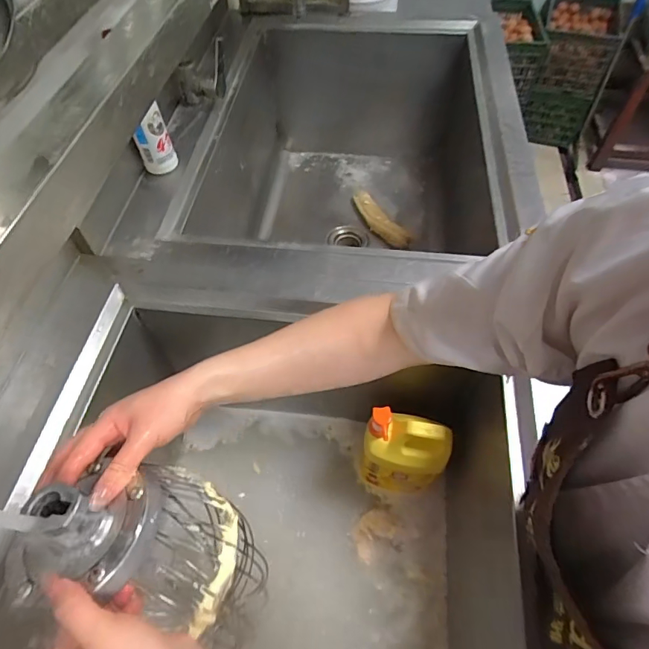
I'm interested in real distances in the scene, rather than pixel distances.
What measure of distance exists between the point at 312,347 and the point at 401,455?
40.2 cm

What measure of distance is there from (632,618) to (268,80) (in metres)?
1.350

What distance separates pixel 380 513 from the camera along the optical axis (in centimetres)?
87.7

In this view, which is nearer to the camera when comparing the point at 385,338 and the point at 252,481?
the point at 385,338

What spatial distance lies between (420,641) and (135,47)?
93.4cm

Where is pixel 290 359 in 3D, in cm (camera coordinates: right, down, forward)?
(-3.3, 3.5, 44.3)

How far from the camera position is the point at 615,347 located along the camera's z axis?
26.1 cm

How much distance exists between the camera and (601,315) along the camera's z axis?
0.265m

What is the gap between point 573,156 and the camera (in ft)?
6.983

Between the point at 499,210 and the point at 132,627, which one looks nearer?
the point at 132,627

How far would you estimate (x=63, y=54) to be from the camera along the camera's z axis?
0.580 meters

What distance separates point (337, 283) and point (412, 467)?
34.1 centimetres

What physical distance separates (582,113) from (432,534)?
1918 mm

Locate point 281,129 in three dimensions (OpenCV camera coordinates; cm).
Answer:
(-13.4, -61.2, 140.9)

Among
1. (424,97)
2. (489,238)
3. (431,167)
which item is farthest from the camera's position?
(489,238)

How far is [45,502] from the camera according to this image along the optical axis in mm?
365

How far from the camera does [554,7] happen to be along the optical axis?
171.9 cm

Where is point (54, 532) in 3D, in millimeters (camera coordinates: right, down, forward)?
(-205, 158, 341)

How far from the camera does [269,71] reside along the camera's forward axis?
4.061ft

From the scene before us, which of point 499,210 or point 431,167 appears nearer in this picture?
point 499,210

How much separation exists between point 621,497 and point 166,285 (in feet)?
2.096

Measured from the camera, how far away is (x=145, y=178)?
2.862 ft

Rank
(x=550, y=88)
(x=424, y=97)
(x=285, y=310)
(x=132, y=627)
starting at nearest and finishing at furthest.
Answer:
(x=132, y=627)
(x=285, y=310)
(x=424, y=97)
(x=550, y=88)
